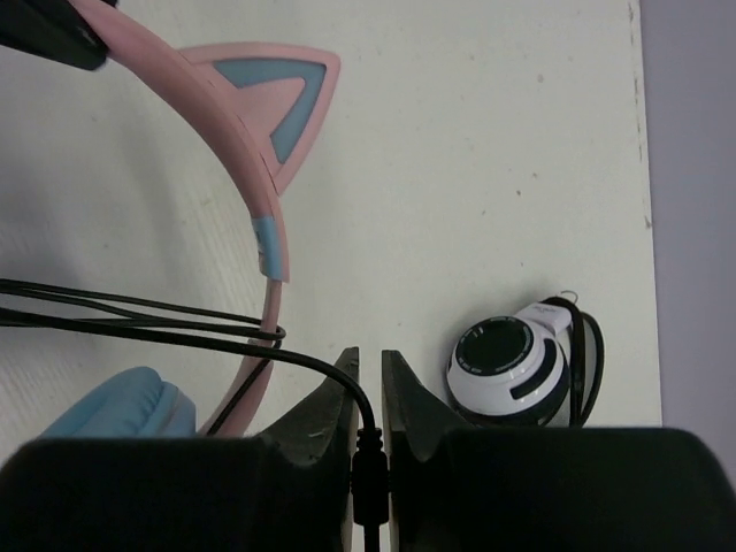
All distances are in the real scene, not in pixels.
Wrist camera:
Q: How far is the spot at x=344, y=367 away from the spot at x=499, y=211? Tell me briefly.
A: Best guess: 0.337 m.
Q: How far is the spot at x=138, y=297 away from the spot at x=173, y=368? Tell me briefly.
A: Best guess: 0.054 m.
Q: How far is the spot at x=292, y=395 away from the spot at x=359, y=98? Tell me briefly.
A: Best guess: 0.232 m.
Q: Does the spot at x=344, y=367 or the spot at x=292, y=395 sit farther from the camera? Tell me briefly.
A: That's the spot at x=292, y=395.
Q: What's the camera's distance to the spot at x=499, y=211? Tell me briefly.
A: Somewhere near 0.421 m.
Q: How far back from the lens is the spot at x=138, y=297? Tell me briefly.
A: 0.289 m.
